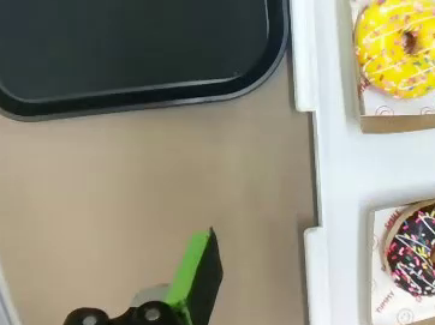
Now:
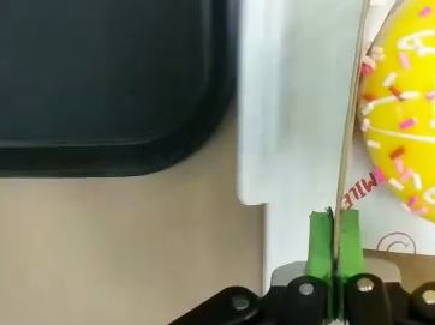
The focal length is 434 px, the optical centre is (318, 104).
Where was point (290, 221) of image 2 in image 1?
[330, 132]
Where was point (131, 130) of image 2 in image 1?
[219, 74]
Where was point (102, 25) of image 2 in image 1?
[197, 7]
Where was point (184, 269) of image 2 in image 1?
[257, 178]
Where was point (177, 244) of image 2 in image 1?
[252, 158]
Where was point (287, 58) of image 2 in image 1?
[317, 18]
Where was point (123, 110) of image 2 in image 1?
[213, 61]
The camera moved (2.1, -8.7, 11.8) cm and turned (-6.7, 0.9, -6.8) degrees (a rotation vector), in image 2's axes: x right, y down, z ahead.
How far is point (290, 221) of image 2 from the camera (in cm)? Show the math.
Match in image 1: (330, 132)
Lens distortion: small
Corrected for the turn = (330, 132) rotated by (6.7, -0.9, 6.8) degrees = (323, 82)
Parallax in y = 82 - 221 = -139 px
Pixels from centre = 82 - 104 = -22 px
Depth = (focal length × move down - pixels from centre × move ahead) / parallax = (434 × (-8.7) - (-22) × 11.8) / (-139) = (-3775.8 - (-259.6)) / (-139) = -3516.2 / (-139) = 25.3 cm
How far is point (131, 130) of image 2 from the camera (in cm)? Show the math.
Match in image 1: (219, 74)
Lens distortion: too large to triangulate
Depth ≈ 21.6 cm
